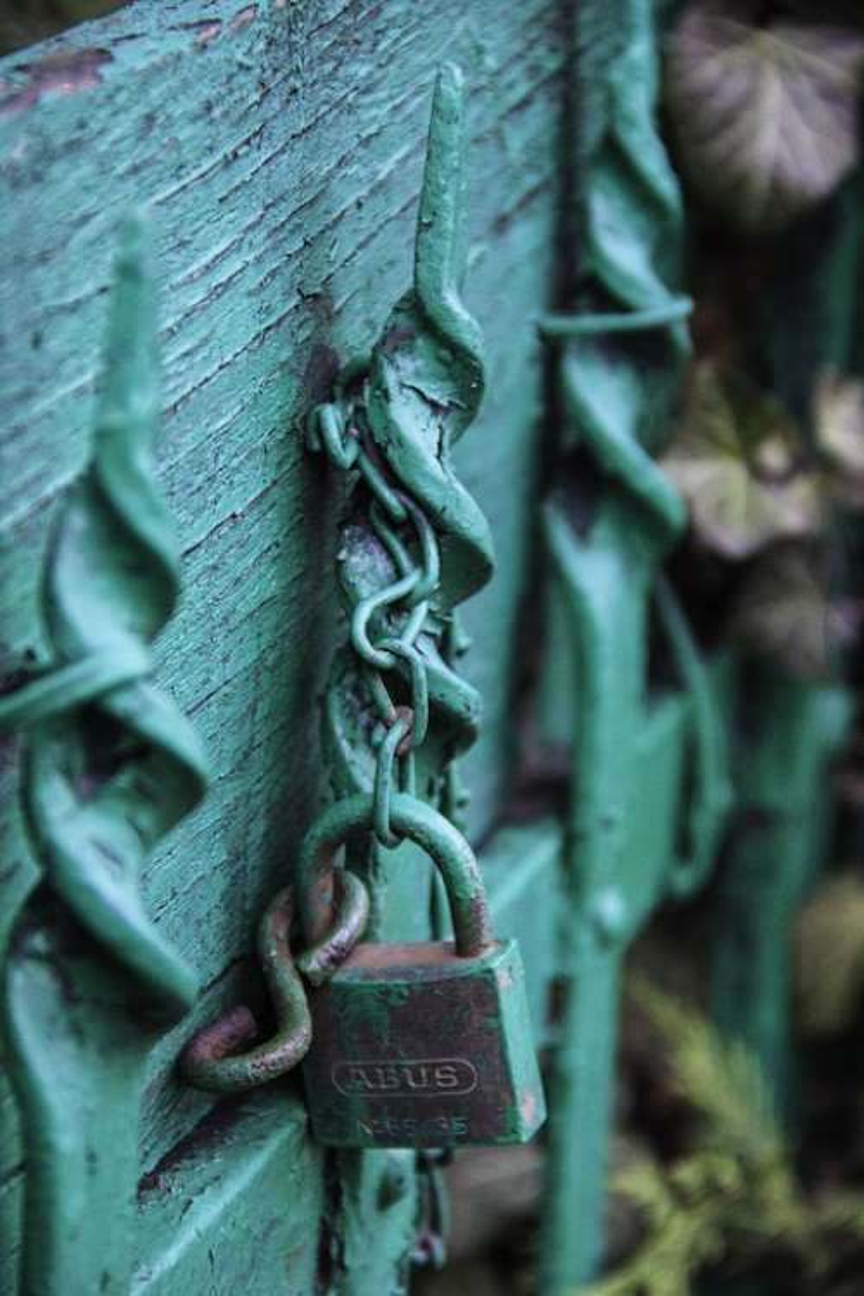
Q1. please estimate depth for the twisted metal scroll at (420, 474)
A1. 475 mm

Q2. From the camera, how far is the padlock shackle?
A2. 465 mm

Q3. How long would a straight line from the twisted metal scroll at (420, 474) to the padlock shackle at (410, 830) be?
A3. 58 mm

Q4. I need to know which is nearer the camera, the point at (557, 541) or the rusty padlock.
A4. the rusty padlock

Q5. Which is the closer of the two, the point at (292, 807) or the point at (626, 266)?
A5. the point at (292, 807)

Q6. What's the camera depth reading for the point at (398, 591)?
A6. 472 mm

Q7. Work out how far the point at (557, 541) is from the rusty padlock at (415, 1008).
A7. 172 mm

